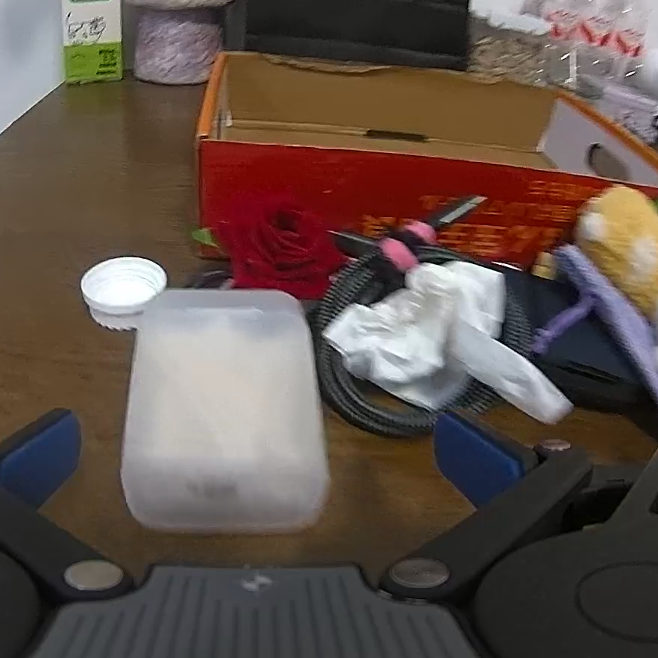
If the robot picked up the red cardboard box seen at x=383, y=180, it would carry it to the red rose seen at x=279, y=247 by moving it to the left in the frame.
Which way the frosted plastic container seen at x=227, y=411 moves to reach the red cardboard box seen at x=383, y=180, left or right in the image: right.
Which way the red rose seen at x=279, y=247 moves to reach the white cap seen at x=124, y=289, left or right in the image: left.
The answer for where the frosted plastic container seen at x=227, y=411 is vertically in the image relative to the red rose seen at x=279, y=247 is down.
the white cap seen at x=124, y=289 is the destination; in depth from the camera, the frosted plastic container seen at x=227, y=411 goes farther
